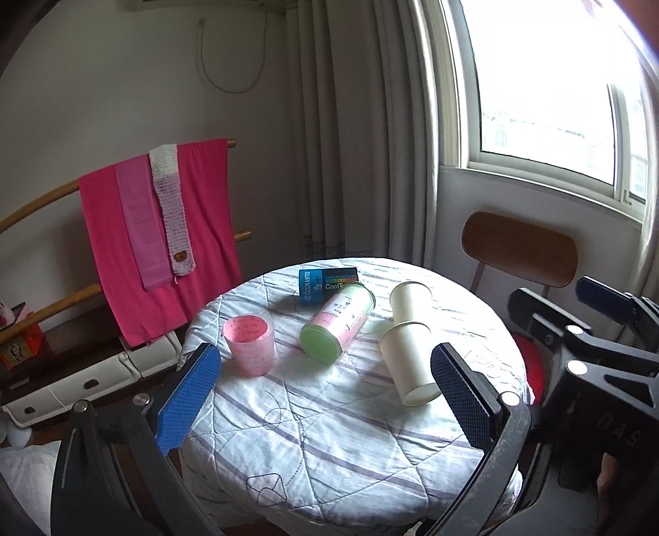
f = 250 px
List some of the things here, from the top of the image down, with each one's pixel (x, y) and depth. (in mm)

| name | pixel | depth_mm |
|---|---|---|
| gray curtain | [363, 91] | 907 |
| pink towel | [141, 218] | 844 |
| brown wooden chair | [510, 222] | 667 |
| blue box | [316, 285] | 444 |
| white paper cup | [410, 301] | 360 |
| pink towel | [141, 316] | 910 |
| green and pink canister | [328, 334] | 313 |
| pink cup | [250, 339] | 355 |
| white paper cup | [406, 348] | 272 |

